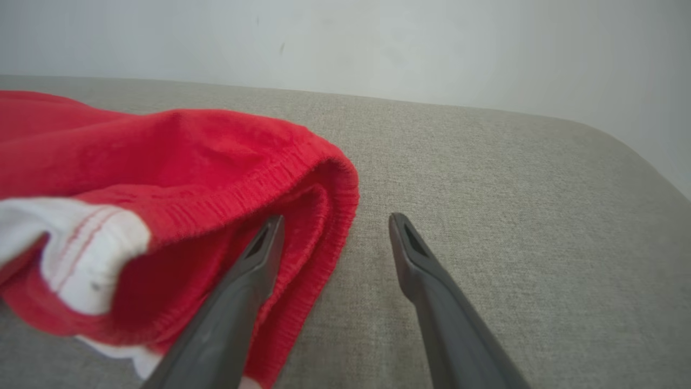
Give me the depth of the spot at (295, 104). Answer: 0.246 metres
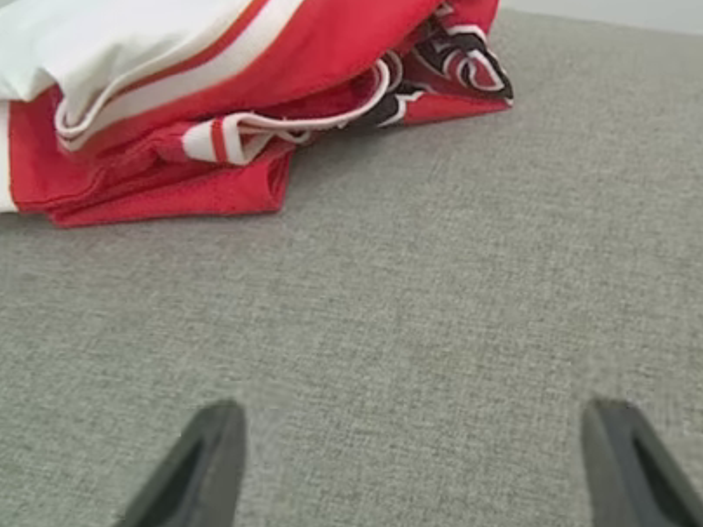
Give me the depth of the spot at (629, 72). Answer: 0.349 metres
